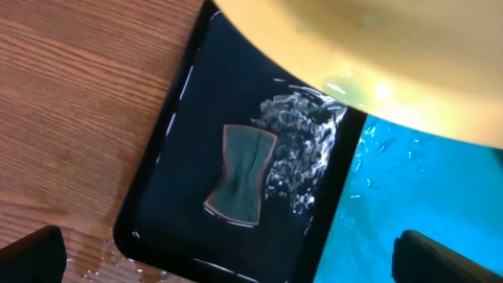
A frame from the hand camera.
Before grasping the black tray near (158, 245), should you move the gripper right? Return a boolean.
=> false
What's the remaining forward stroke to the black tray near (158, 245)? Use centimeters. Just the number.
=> 17.9
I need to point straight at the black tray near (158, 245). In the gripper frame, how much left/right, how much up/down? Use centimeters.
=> 7.2 left; 18.4 down
